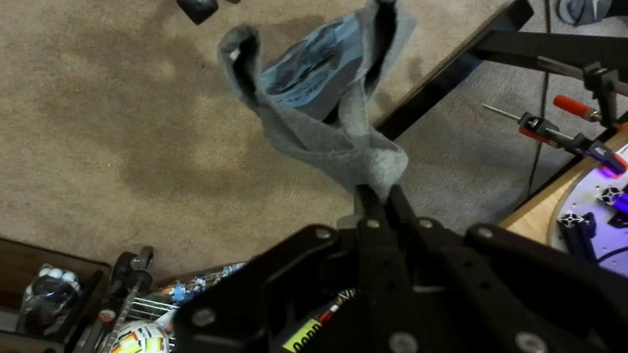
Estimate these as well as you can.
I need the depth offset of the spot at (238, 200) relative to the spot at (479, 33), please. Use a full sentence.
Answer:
The depth offset of the spot at (238, 200) relative to the spot at (479, 33) is 0.6 ft.
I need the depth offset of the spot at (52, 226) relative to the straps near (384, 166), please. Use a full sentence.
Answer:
The depth offset of the spot at (52, 226) relative to the straps near (384, 166) is 3.9 ft.
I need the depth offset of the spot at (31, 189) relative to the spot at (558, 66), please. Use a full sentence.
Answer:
The depth offset of the spot at (31, 189) relative to the spot at (558, 66) is 1.5 ft.
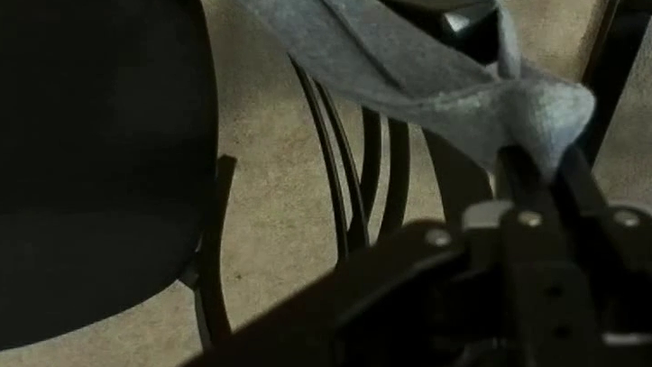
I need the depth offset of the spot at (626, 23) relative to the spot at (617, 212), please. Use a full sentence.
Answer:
The depth offset of the spot at (626, 23) relative to the spot at (617, 212) is 3.3 ft.
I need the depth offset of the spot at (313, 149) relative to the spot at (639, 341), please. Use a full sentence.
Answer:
The depth offset of the spot at (313, 149) relative to the spot at (639, 341) is 3.7 ft.
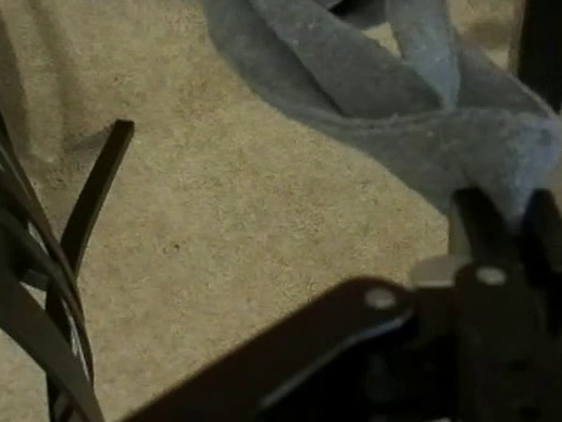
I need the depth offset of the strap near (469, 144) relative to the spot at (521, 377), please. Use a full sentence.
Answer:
The depth offset of the strap near (469, 144) relative to the spot at (521, 377) is 0.2 ft.
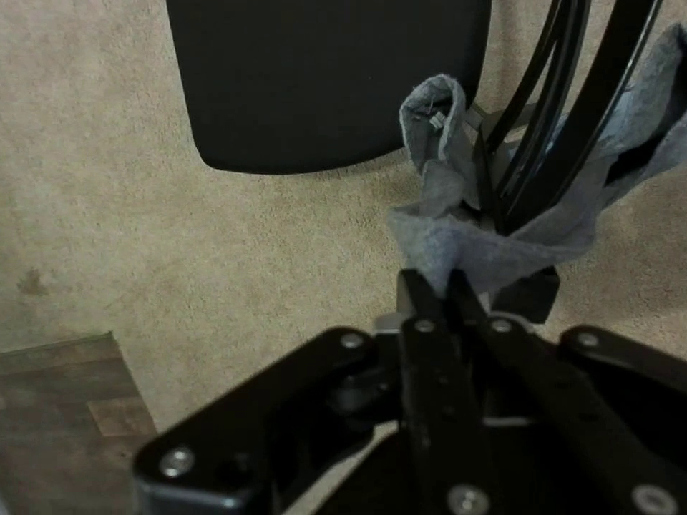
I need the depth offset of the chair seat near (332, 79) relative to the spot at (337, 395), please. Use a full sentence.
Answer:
The depth offset of the chair seat near (332, 79) relative to the spot at (337, 395) is 1.8 ft.
